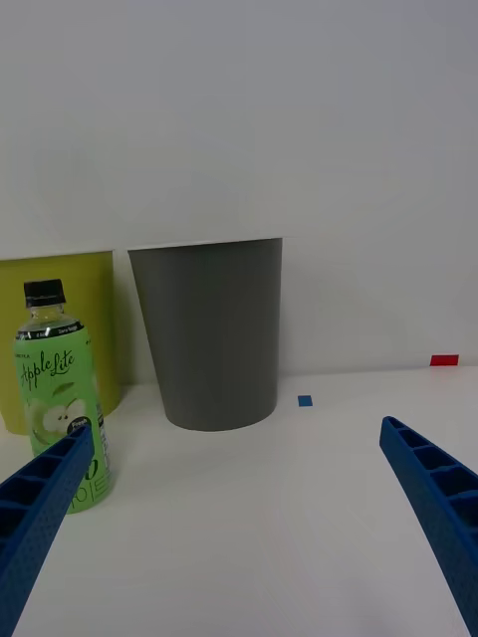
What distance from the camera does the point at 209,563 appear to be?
0.934 feet

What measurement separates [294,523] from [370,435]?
0.554 feet

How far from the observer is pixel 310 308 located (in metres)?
0.633

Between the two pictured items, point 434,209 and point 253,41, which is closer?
point 253,41

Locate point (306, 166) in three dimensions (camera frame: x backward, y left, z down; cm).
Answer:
(-57.5, -10.1, -22.6)

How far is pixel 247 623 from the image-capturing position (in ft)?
0.784

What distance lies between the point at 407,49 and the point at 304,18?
148mm

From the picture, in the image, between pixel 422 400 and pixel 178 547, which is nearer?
pixel 178 547

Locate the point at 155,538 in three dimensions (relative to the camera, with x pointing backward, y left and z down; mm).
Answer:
(-313, 66, 177)

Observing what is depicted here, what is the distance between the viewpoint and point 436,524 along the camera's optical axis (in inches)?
4.08

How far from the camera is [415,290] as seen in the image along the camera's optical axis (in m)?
0.620

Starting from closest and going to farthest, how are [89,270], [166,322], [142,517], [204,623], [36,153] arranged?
[204,623] → [142,517] → [166,322] → [89,270] → [36,153]

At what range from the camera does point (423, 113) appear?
55.3cm

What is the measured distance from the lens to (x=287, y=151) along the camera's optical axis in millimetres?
570

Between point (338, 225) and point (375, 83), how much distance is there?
0.200 metres

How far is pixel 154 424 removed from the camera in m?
0.514

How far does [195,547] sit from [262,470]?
113mm

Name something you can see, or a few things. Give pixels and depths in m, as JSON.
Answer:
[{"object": "light green bin", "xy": [91, 318], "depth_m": 0.505}, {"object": "translucent green plastic bottle", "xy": [58, 393], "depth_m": 0.322}, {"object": "gray bin", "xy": [211, 333], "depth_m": 0.447}]
